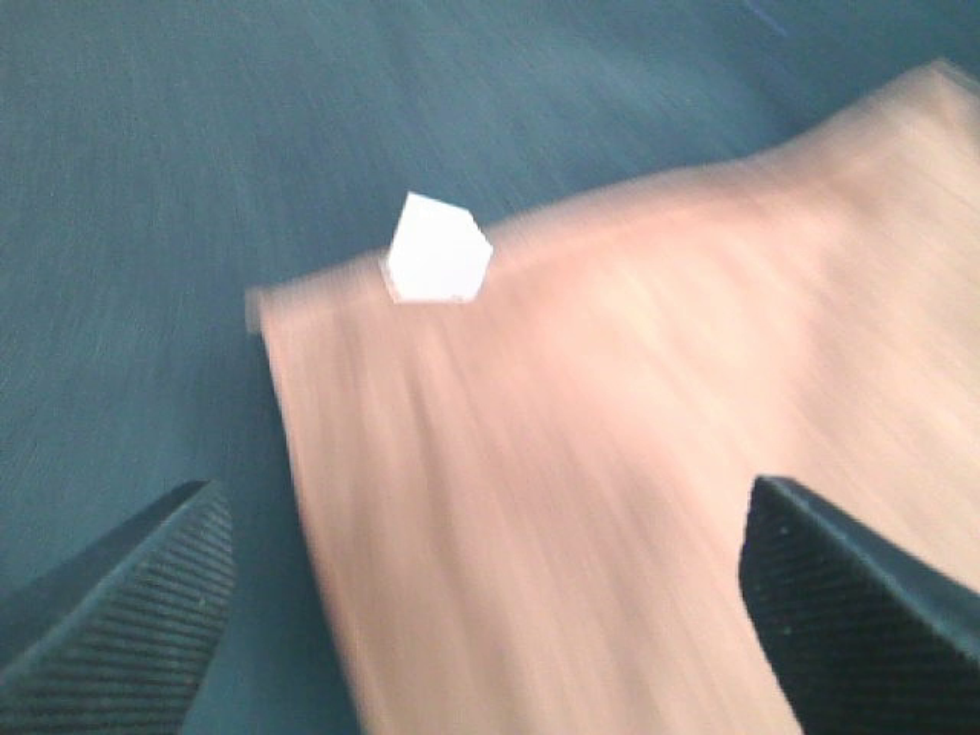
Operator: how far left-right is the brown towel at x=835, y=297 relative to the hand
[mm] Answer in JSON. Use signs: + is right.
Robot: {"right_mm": 138}
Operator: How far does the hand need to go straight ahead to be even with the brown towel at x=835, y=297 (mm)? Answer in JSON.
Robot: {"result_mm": 178}
